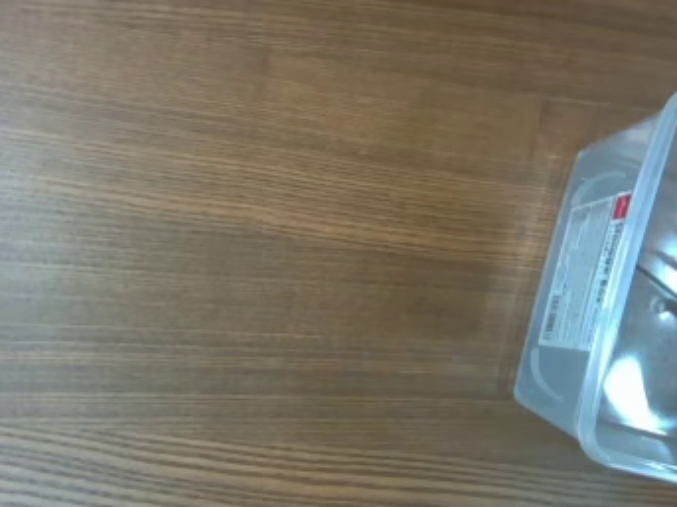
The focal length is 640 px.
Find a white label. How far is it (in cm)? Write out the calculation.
Pixel: (595, 221)
Edge pixels: (562, 347), (602, 201)
Size in the image = sqrt((602 - 562)**2 + (347 - 201)**2) = 151 px
True size ~ 7.8 cm
Distance from the camera = focal length * true size / size in the image = 640 * 7.8 / 151 = 33.1 cm
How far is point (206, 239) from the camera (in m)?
0.356
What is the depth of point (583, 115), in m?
0.385
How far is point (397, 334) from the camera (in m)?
0.378
